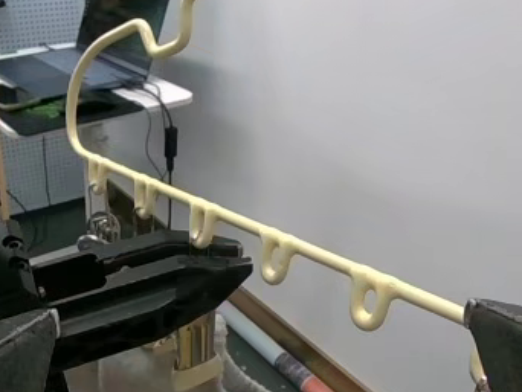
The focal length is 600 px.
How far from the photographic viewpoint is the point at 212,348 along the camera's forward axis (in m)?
0.242

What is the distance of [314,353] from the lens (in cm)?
127.6

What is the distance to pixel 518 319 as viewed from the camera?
93mm

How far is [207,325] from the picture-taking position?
22.3 cm

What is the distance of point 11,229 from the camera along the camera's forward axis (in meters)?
0.169

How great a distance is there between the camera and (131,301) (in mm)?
173

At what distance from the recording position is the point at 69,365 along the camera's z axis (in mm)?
155

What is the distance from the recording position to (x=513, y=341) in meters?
0.093
